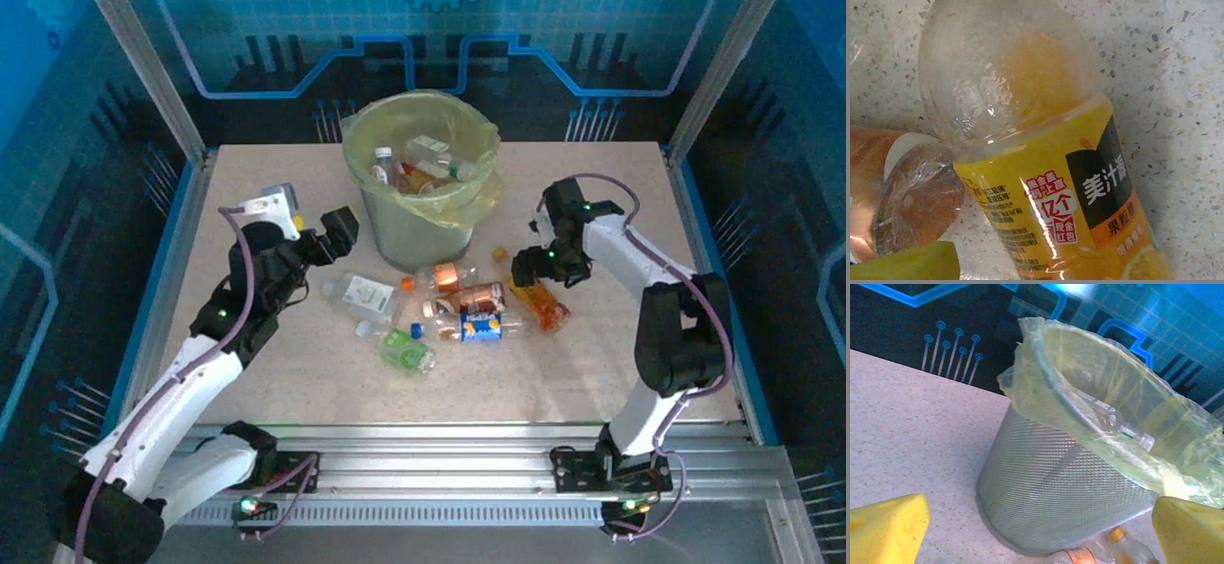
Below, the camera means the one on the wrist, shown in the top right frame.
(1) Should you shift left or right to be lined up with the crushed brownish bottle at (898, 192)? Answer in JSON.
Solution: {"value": "left"}
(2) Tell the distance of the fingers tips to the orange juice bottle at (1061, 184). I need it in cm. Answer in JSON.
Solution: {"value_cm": 2.3}
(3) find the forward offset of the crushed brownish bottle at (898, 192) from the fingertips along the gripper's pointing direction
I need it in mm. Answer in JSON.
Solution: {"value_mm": 28}
